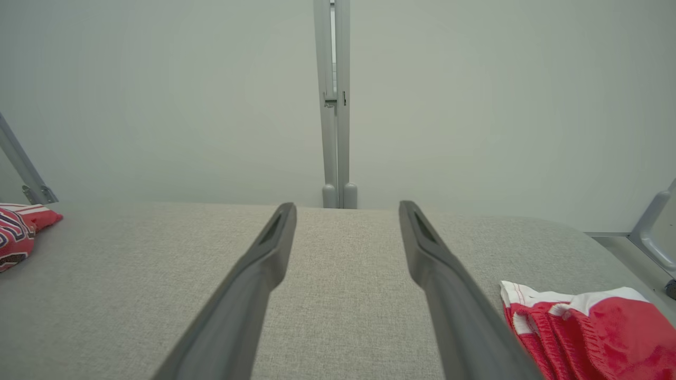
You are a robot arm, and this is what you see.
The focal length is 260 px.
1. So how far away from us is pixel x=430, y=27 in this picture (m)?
Around 0.542 m.
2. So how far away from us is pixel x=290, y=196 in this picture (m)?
Around 0.749 m.
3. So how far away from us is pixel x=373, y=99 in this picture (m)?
Around 0.619 m.
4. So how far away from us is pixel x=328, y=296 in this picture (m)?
Around 0.274 m.
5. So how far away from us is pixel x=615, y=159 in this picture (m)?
Around 0.635 m.
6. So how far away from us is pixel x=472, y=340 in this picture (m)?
Around 0.058 m.
